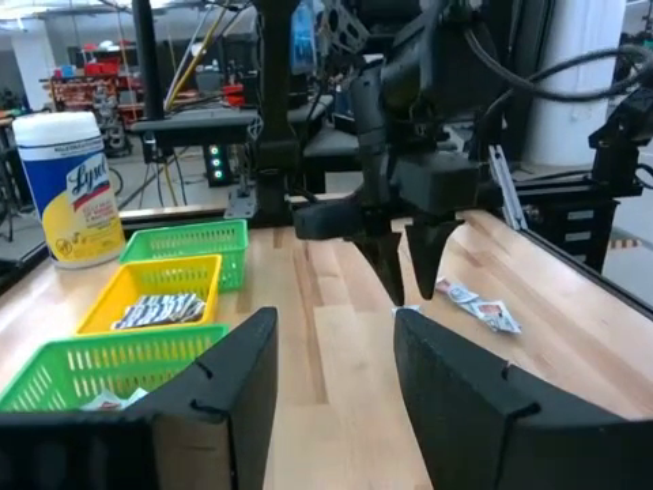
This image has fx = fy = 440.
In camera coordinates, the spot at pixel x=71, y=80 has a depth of 353.9 centimetres.
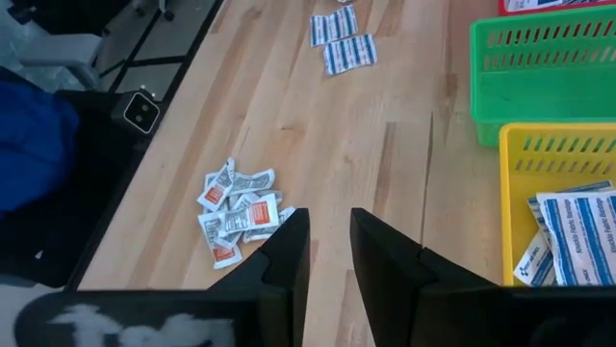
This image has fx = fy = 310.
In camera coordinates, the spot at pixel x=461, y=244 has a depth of 25.4 centimetres.
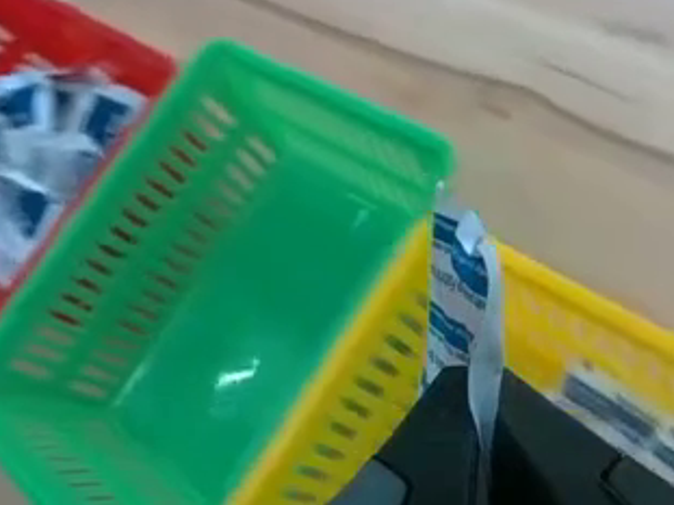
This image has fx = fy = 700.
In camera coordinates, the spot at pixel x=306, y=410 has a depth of 18.3 centimetres.
